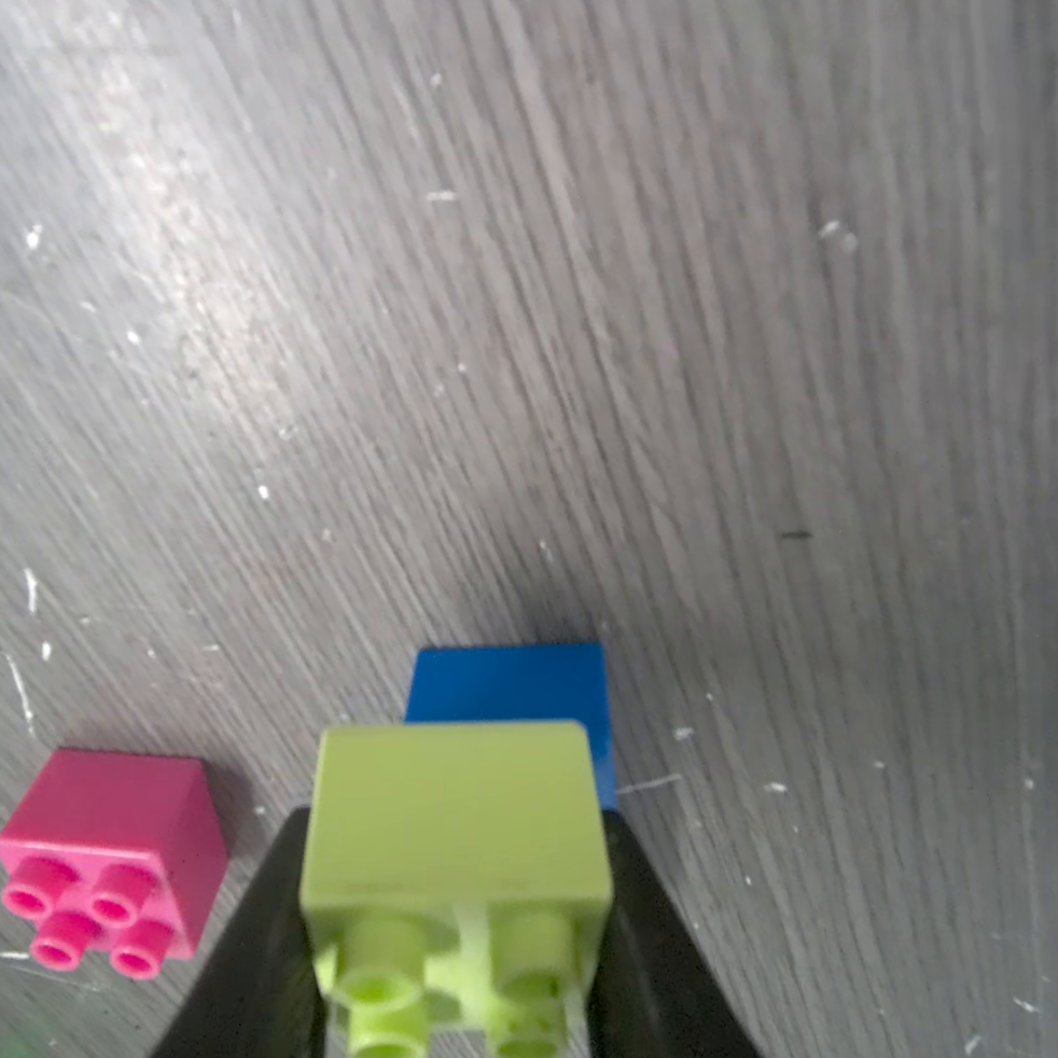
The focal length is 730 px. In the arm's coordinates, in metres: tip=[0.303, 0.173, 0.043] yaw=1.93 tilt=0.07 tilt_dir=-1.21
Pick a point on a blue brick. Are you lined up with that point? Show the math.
Blue brick: at (506, 680)
Spot straight below the gripper: (479, 846)
Error right in the image ≈ 0.002 m
Error up in the image ≈ 0.002 m
Image right, in the arm's axes = (cos(yaw), sin(yaw)) = (cos(1.93), sin(1.93)) = (-0.352, 0.936)
Image up, in the arm's axes = (-sin(yaw), cos(yaw)) = (-0.936, -0.352)
Move = error right × image right + error up × image up = 0.002 × (-0.352, 0.936) + 0.002 × (-0.936, -0.352) = (-0.003, 0.001) m
Goal = tip + move = (0.303, 0.173) + (-0.003, 0.001) = (0.300, 0.174) m
Distance to move = √((-0.003)² + 0.001²) = 0.003 m
Lined up (within 0.02 m)? 0.003 < 0.02, so yes
